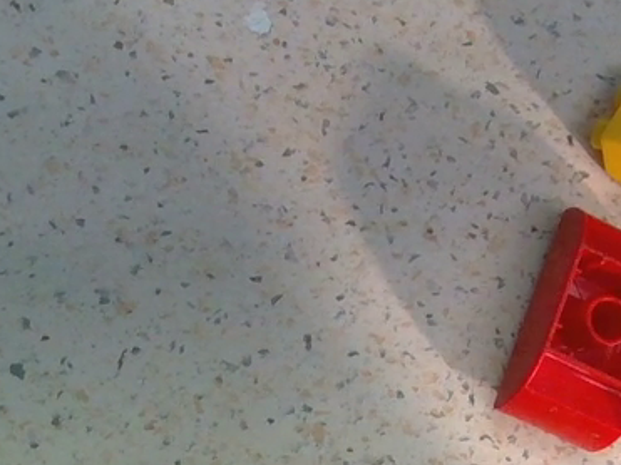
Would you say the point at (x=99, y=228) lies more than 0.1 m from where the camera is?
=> yep
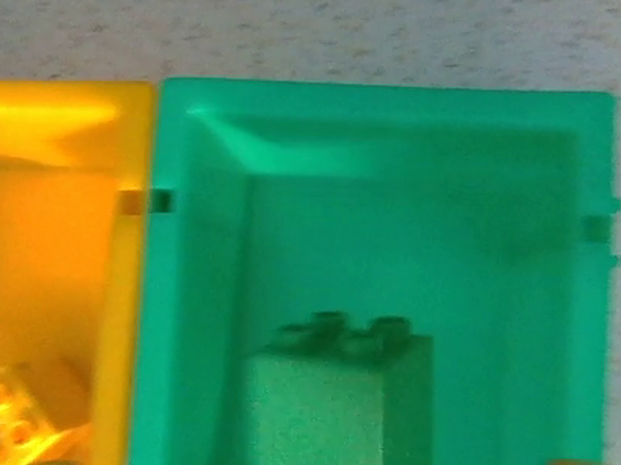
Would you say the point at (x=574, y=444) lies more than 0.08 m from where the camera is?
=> yep
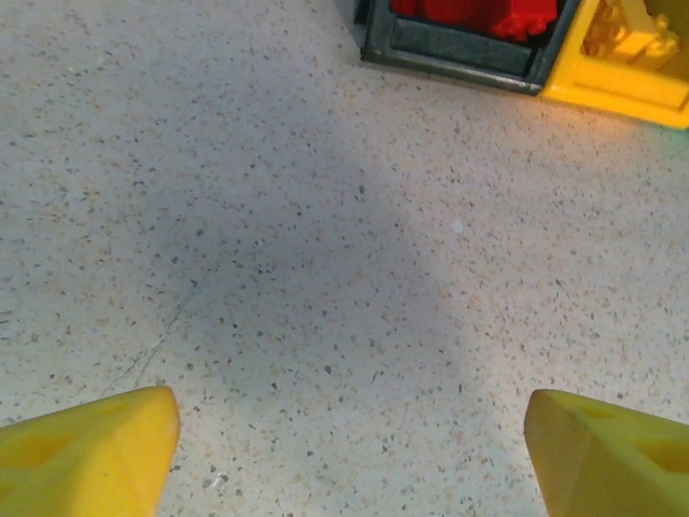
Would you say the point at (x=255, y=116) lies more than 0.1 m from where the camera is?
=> yep
